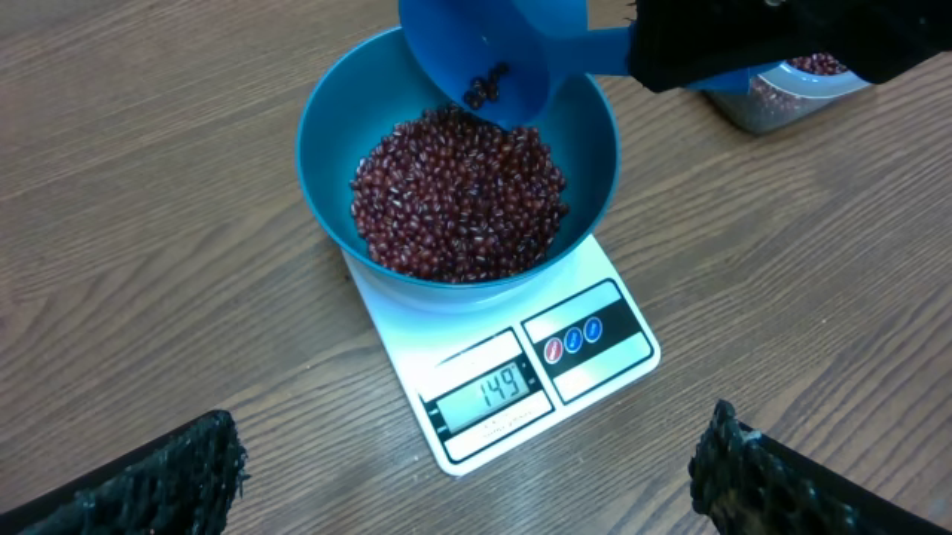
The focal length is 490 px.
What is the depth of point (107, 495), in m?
0.064
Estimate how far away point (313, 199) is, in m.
0.236
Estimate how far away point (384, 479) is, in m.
0.279
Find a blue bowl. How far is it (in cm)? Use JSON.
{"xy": [375, 91], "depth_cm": 29.2}
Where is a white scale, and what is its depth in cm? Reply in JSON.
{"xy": [503, 366], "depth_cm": 28.9}
